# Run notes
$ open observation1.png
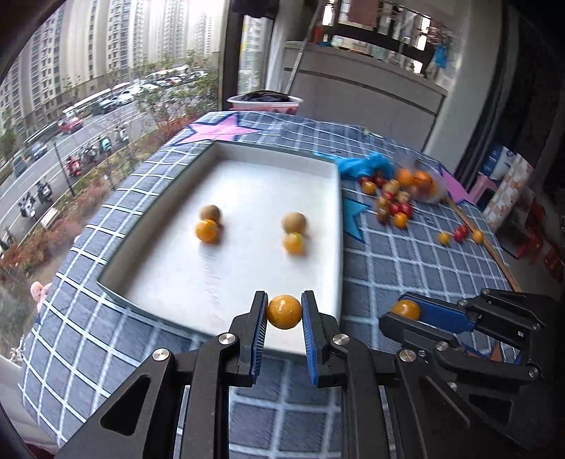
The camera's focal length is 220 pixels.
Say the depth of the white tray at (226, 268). 20.3 cm from the camera.
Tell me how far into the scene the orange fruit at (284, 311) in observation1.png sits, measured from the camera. Depth: 10.7 cm.
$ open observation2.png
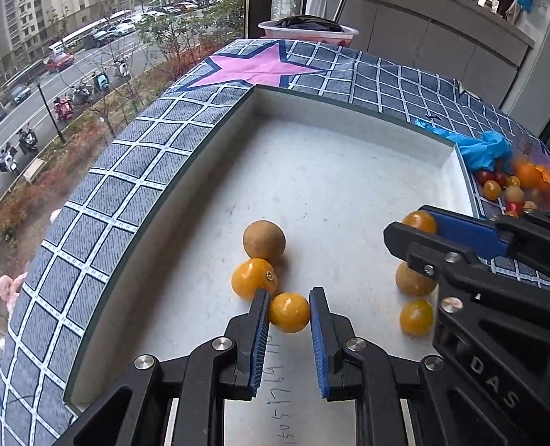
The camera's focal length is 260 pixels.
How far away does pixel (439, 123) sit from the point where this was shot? The depth is 27.6 cm.
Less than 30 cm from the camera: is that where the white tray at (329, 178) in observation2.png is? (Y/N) Y
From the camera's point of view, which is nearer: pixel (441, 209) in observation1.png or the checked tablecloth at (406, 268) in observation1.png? Pretty sure it's the checked tablecloth at (406, 268) in observation1.png.
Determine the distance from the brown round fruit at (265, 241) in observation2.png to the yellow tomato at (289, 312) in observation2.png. Somewhere around 4.6 cm.
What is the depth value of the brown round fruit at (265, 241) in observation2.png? About 14.0 cm.
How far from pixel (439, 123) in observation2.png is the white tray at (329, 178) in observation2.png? Somewhere around 22.1 cm.
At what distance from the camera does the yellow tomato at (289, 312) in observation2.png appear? Estimated at 10.5 cm.
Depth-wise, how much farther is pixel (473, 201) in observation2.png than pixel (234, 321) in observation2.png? by 5.4 cm
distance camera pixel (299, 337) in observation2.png Roughly 12.7 cm from the viewpoint.
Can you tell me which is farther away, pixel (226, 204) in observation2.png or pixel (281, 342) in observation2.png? Farther: pixel (226, 204) in observation2.png
